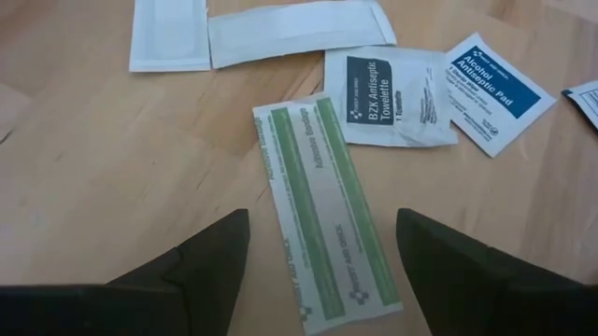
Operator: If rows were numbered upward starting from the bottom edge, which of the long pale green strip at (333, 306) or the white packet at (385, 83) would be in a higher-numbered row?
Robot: the white packet
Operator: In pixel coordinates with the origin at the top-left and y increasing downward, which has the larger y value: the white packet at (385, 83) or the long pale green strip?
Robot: the long pale green strip
